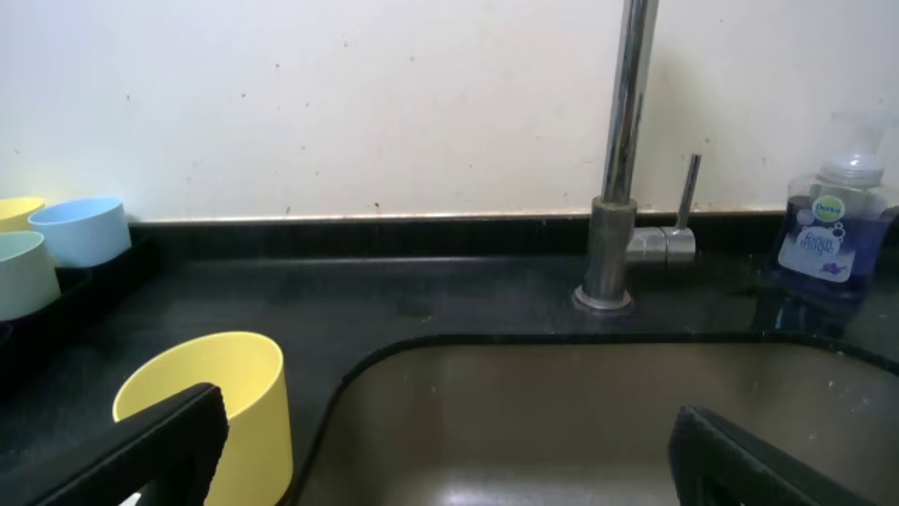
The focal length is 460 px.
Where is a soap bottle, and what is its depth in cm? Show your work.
Pixel: (840, 211)
Edge pixels: (816, 302), (864, 112)
Size in pixels = √((864 - 816)² + (302 - 112)²) = 196 px
True size ≈ 16.3 cm
Distance = focal length × true size / size in pixels = 460 × 16.3 / 196 = 38.3 cm
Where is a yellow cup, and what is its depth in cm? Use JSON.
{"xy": [229, 359], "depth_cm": 26.3}
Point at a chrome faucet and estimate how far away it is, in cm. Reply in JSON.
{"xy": [656, 245], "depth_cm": 37.8}
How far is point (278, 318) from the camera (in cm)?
41.5
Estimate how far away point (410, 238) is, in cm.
48.9
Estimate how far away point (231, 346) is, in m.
0.26
